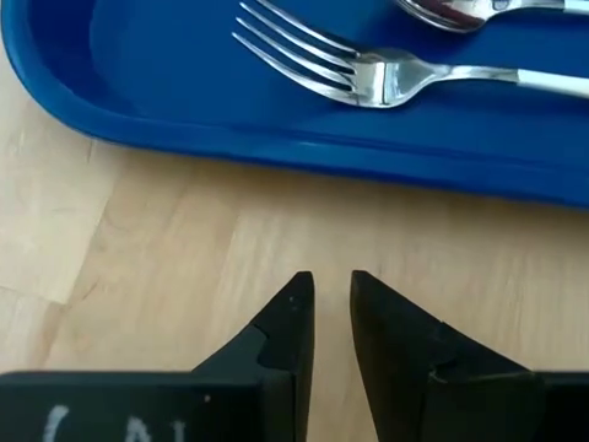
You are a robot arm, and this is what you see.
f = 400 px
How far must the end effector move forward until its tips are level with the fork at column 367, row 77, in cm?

About 5.1 cm, forward only.

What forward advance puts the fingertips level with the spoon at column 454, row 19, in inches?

I'd say 2.4 in.

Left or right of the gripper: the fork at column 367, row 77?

My answer: right.

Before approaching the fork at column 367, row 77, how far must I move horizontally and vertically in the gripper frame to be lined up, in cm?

You'd move 1.6 cm right and 5.6 cm up.

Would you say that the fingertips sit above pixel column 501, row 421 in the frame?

Yes.

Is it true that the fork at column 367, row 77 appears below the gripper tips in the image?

No.

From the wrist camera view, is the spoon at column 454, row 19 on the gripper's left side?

No.

